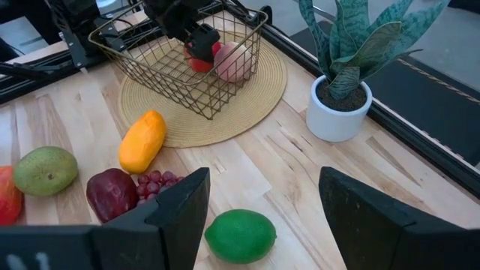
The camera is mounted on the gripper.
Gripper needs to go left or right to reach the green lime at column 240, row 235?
left
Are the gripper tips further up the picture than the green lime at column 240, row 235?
yes
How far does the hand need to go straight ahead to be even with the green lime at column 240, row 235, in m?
0.134 m
